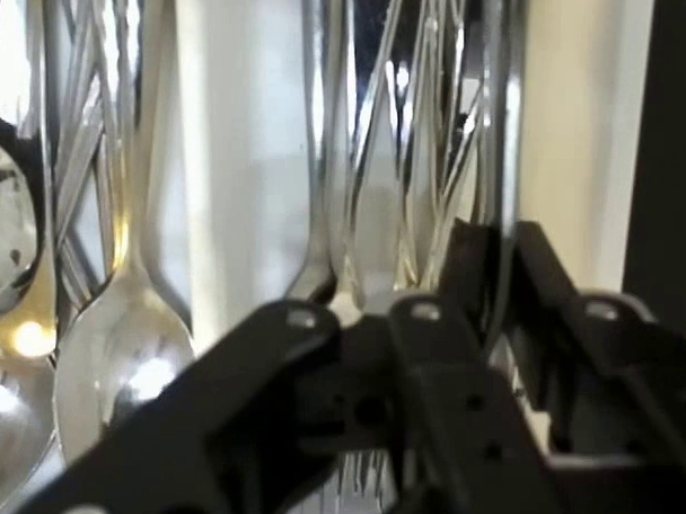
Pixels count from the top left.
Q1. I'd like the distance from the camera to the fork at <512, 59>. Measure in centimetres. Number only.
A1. 20.8

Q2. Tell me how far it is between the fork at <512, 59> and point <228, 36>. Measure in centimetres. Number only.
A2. 7.2

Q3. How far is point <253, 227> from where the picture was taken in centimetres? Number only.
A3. 22.2

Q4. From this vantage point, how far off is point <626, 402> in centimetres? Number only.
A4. 10.4

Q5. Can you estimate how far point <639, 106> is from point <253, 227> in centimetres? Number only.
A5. 10.2

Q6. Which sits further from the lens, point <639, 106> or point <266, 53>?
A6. point <266, 53>

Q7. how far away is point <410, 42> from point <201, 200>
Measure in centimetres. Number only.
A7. 6.7

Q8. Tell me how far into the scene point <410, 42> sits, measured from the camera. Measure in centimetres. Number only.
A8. 20.7

